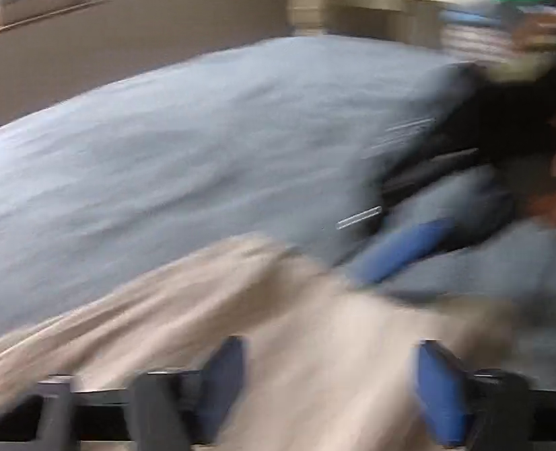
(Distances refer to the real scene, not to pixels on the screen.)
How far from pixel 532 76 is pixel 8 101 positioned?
1.511 metres

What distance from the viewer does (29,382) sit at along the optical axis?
0.251m

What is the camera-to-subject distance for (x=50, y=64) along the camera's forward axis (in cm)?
139.8

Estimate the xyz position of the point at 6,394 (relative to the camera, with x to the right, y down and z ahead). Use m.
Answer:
(-0.154, 0.093, 0.243)

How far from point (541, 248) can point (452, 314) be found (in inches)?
4.25

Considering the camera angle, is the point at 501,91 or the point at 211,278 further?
the point at 211,278

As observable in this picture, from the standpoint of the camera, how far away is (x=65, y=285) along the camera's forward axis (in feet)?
1.192

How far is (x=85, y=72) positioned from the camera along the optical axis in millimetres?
1474

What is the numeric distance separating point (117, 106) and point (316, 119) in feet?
1.147

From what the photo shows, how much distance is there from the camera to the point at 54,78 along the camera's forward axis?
141.9cm

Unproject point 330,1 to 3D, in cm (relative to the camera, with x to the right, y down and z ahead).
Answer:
(12.0, -55.8, 116.8)

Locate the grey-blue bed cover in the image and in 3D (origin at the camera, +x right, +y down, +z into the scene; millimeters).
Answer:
[114, 166], at (-187, -67, 551)

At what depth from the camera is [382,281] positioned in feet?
1.044

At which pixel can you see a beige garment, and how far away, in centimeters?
(167,327), 28.5 centimeters

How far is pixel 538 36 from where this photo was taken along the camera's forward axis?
204 millimetres

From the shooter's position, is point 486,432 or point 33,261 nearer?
point 486,432

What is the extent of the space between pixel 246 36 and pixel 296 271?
160.6cm

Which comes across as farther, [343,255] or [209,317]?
[343,255]

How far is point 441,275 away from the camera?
1.068 feet
